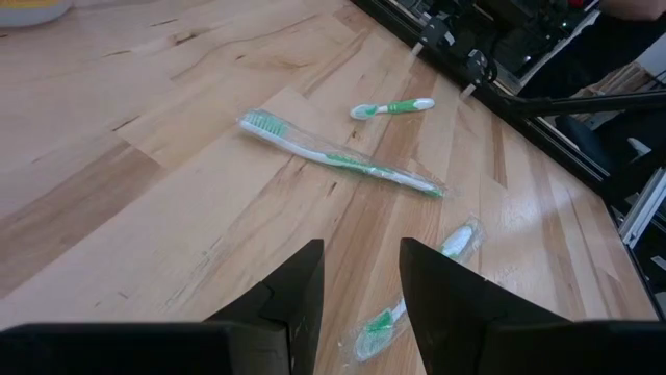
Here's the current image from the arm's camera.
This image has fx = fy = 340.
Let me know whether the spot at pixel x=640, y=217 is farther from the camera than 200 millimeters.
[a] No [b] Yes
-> b
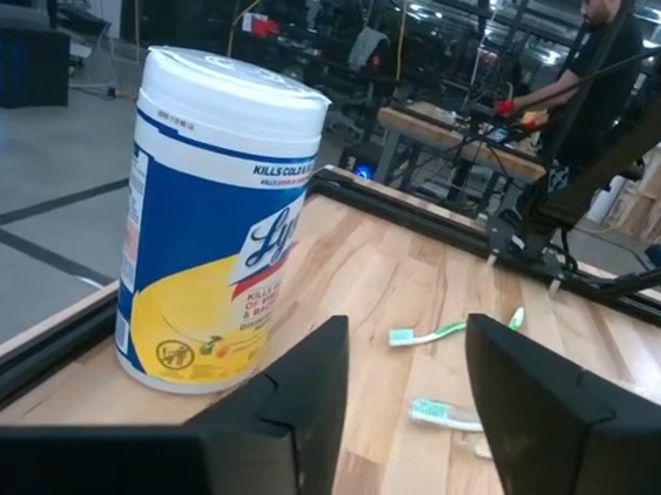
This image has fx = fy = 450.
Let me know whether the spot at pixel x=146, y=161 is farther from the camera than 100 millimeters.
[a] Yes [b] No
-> a
